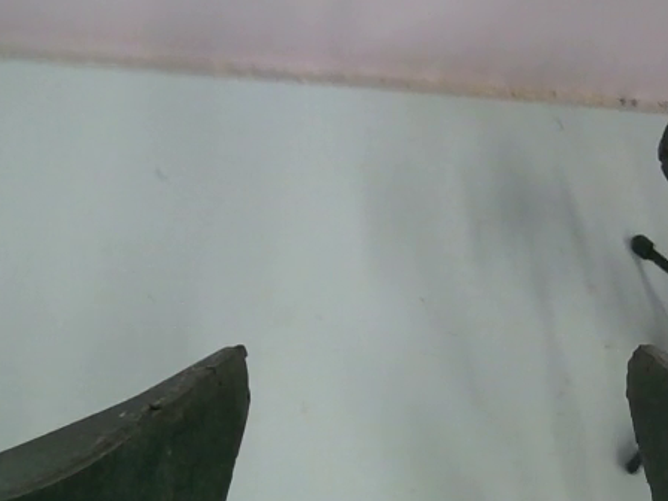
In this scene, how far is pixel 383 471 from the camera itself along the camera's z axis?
1.307 ft

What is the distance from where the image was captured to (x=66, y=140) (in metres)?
0.517

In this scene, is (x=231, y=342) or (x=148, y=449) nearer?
(x=148, y=449)

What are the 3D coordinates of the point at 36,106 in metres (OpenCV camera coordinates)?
(-0.220, -0.107, 0.532)

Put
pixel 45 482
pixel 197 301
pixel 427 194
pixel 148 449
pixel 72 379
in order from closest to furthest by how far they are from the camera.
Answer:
pixel 45 482 → pixel 148 449 → pixel 72 379 → pixel 197 301 → pixel 427 194

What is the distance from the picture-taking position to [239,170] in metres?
0.516

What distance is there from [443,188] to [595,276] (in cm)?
14.3

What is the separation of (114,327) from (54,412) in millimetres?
61

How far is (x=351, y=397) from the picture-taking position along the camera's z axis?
1.390 ft

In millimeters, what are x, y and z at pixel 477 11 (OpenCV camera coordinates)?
(122, -202, 536)

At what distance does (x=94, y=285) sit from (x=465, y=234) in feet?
0.873

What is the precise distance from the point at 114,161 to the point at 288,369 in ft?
0.685

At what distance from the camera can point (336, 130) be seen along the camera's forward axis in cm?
54.6

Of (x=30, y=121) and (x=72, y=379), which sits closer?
(x=72, y=379)

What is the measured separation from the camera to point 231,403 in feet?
0.459

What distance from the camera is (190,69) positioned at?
0.574 metres

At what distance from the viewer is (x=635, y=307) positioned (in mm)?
476

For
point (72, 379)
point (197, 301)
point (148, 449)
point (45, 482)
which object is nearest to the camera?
point (45, 482)

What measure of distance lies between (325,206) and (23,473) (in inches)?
16.75

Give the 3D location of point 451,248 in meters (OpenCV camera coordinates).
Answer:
(0.092, -0.002, 0.492)

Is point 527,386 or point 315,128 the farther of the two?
point 315,128

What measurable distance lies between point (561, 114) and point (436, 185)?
0.160 meters

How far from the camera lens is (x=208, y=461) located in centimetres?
12.7
